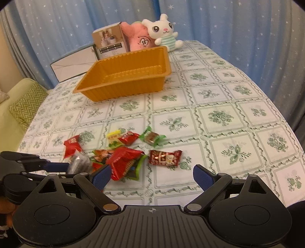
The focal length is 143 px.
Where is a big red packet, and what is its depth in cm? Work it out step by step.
Pixel: (124, 162)
Edges: (112, 153), (130, 167)
Span in the image = √((130 − 112)² + (167 − 153)²) = 23 px
True span ≈ 3.3 cm
Depth = focal length × true span / span in the image = 143 × 3.3 / 23 = 20.5 cm
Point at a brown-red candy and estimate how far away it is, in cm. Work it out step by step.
Pixel: (163, 157)
Edges: (148, 158), (180, 158)
Span in the image = 180 − 148 = 32 px
True span ≈ 5.1 cm
Depth = focal length × true span / span in the image = 143 × 5.1 / 32 = 22.8 cm
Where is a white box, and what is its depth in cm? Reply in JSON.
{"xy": [72, 64], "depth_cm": 55.7}
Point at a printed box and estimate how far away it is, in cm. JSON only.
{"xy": [109, 44], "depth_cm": 52.6}
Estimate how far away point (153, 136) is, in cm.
24.9
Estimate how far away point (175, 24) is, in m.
0.60
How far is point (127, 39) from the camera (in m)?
0.55
